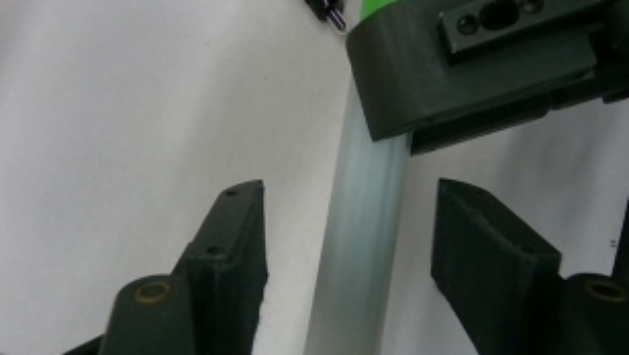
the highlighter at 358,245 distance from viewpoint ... 0.087 m
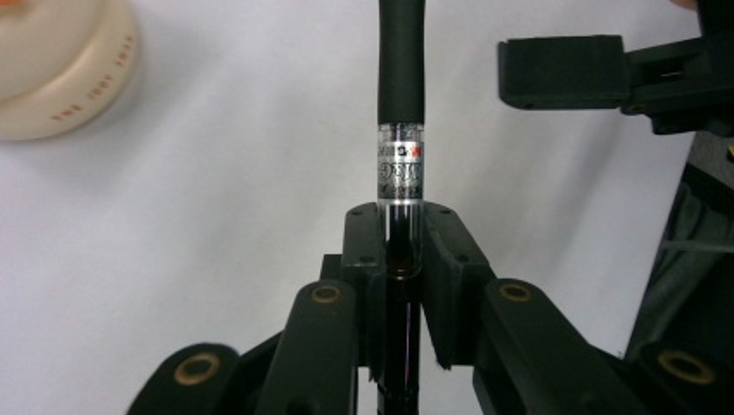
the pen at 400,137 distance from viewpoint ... 0.092 m
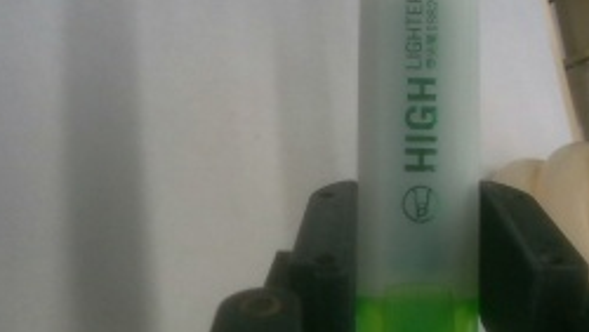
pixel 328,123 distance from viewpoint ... 0.217 m
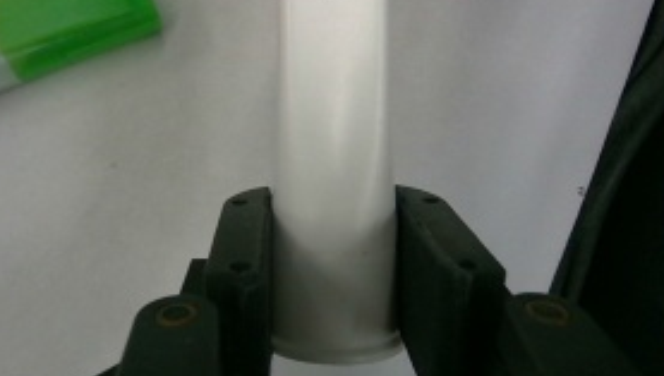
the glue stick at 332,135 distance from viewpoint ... 0.076 m
